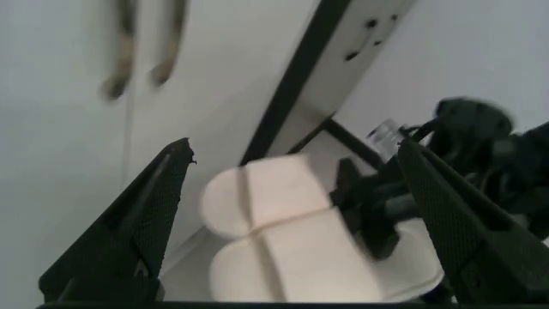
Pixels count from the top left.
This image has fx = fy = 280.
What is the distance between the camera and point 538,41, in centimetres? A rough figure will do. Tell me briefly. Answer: Point 538,41 lies at roughly 80cm from the camera.
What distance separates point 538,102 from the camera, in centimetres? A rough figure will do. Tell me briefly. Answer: From the lens, point 538,102 is about 86cm away.
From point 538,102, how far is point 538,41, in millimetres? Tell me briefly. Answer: The distance of point 538,102 from point 538,41 is about 185mm.
